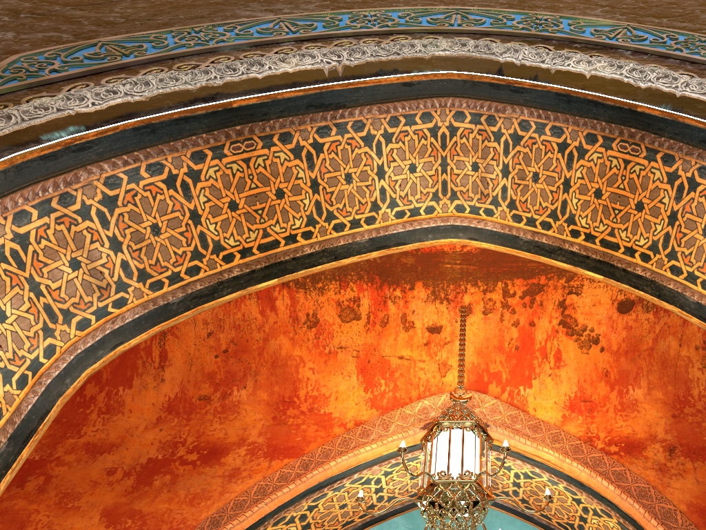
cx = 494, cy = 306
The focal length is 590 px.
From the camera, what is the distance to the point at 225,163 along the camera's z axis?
302 centimetres

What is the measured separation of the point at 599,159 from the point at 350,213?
151cm

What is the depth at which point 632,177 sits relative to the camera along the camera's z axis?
3205 millimetres

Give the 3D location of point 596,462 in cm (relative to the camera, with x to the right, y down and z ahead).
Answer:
(91, 134, 510)

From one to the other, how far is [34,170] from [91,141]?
25 cm

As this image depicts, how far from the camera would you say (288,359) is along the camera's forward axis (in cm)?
545

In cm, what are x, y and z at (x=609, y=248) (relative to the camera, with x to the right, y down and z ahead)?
(69, -35, 355)

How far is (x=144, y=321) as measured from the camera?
3173mm

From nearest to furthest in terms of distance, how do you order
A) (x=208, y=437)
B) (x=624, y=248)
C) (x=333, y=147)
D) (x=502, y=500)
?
(x=333, y=147) < (x=624, y=248) < (x=208, y=437) < (x=502, y=500)

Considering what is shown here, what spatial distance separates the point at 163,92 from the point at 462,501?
112 inches

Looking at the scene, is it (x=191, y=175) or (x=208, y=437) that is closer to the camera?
(x=191, y=175)

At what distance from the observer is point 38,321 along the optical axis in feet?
8.75

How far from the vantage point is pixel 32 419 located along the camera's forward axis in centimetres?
267

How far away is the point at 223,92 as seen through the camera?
2.94 meters

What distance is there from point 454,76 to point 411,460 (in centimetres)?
349

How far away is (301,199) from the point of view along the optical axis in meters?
3.37

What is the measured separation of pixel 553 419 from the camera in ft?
17.7

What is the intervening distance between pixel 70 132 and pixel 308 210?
1.18 m

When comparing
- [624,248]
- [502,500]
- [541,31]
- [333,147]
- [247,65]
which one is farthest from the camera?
[502,500]

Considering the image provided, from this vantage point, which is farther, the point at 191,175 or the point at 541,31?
the point at 541,31

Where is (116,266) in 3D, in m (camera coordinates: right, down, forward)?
(-1.89, -0.20, 2.92)

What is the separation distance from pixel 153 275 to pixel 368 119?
1400 mm
